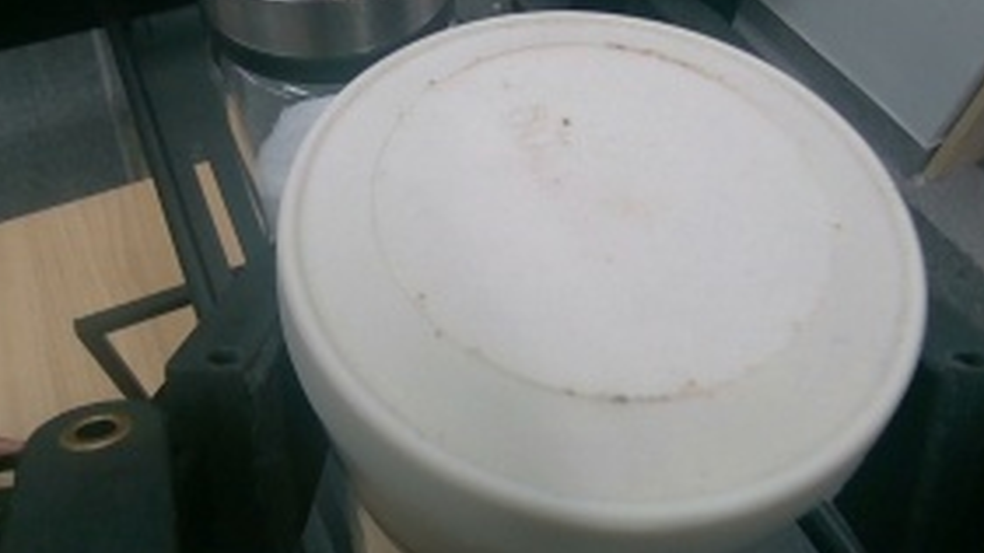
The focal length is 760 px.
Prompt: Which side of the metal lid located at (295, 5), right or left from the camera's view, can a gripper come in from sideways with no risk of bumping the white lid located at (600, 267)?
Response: Left

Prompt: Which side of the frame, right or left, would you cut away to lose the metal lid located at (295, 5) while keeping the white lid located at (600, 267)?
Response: Left

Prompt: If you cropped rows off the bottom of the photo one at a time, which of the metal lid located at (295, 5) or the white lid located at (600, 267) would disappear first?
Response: The white lid

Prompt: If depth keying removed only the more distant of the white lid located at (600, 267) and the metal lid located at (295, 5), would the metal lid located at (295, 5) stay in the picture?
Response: No

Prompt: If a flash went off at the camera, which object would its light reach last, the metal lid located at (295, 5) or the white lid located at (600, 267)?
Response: The metal lid

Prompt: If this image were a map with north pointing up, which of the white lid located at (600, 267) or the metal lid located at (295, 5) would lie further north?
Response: The metal lid

